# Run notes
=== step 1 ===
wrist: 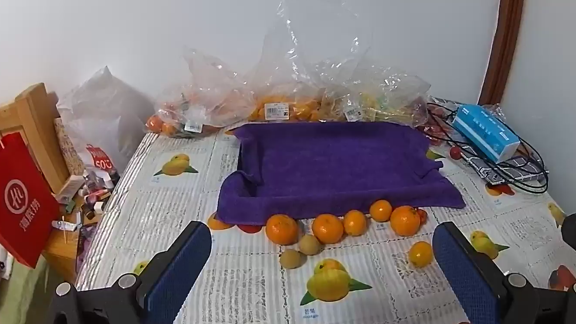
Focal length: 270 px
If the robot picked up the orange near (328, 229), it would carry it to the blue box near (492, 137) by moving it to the right in the frame.
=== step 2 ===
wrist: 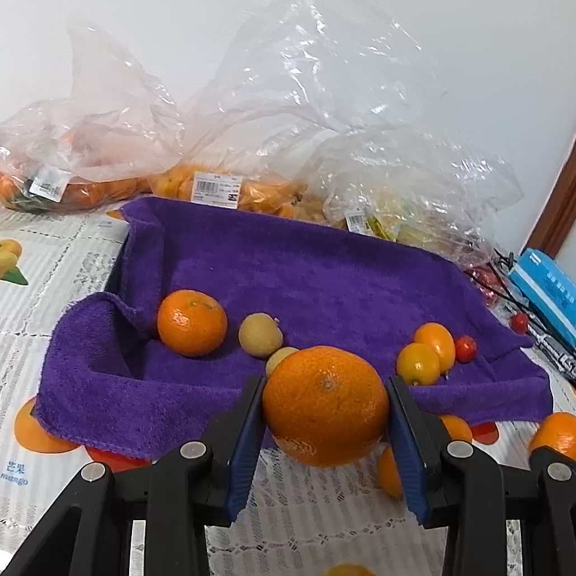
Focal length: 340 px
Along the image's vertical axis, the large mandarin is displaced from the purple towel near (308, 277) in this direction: down.
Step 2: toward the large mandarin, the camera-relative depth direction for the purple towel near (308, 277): closer
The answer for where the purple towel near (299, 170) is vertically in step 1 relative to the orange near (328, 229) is up.
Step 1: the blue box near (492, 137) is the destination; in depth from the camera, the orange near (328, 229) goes farther
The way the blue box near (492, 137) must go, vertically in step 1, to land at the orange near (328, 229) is down.
